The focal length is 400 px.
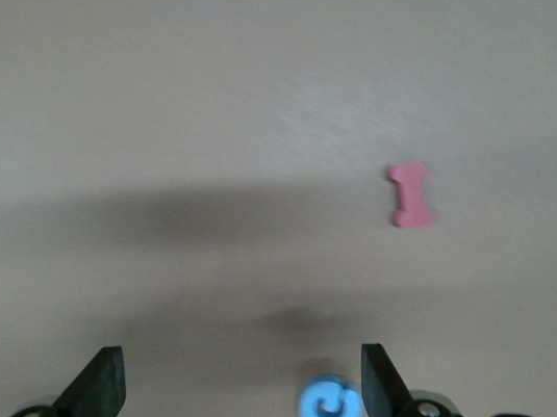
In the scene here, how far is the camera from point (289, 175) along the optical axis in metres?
0.211

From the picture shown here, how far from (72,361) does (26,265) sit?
0.058 meters

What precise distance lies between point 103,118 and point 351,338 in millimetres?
176

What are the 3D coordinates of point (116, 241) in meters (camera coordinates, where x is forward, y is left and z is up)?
(0.213, 0.087, -0.018)

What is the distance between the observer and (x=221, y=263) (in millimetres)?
215

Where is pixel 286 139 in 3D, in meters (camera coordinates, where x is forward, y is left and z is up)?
(0.210, -0.004, 0.036)

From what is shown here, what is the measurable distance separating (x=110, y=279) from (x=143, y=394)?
6.7 centimetres

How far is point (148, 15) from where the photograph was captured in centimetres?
20.3

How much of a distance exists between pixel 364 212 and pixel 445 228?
4.3 centimetres

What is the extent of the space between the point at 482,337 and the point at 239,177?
157 mm

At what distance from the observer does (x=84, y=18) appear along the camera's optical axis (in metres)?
0.203

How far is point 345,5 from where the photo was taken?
8.04 inches

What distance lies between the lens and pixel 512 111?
0.210 m

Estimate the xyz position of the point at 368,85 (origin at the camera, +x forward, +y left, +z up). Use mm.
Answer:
(208, -46, 63)

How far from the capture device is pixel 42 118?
0.207 meters

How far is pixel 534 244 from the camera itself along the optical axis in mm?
216

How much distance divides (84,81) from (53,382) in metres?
0.164

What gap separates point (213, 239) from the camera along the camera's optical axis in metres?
0.214
